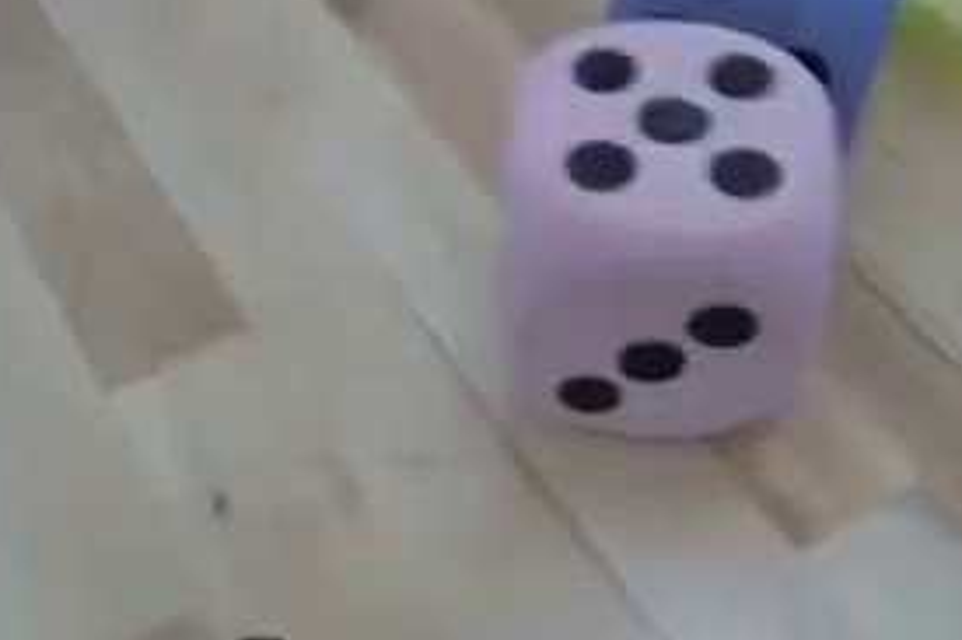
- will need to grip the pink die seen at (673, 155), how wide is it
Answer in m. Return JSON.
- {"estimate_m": 0.076}
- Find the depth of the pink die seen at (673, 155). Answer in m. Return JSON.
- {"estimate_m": 0.262}
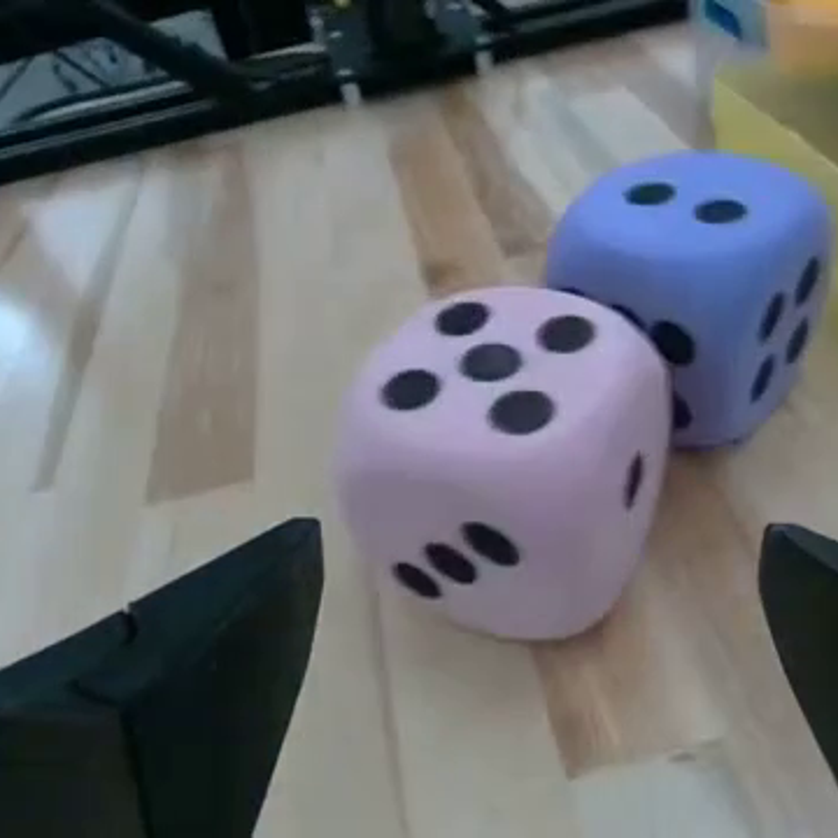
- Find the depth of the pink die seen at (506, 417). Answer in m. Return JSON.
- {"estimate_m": 0.194}
